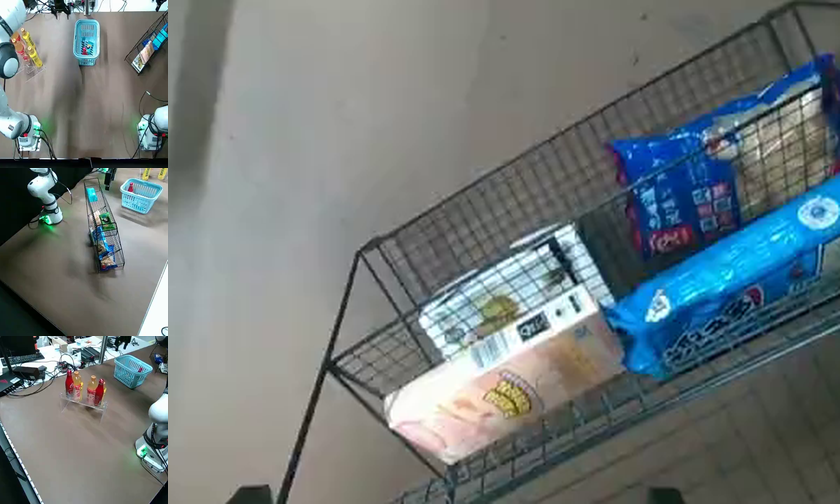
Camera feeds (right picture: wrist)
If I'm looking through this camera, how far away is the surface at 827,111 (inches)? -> 19.9
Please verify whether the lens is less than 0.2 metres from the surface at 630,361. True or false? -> False
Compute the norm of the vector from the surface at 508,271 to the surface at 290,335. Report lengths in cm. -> 23.9
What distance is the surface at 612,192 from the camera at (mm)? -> 572
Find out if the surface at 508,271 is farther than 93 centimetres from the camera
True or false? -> False
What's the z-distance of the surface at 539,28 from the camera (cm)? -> 55.2
